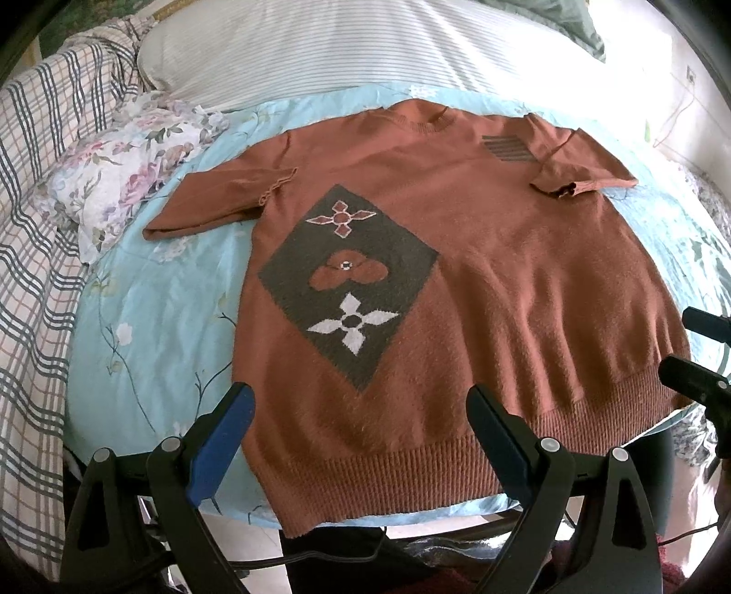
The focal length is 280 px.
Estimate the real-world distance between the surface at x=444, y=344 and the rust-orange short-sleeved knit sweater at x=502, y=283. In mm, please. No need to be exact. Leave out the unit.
81
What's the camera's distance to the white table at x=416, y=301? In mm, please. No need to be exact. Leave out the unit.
No white table in view
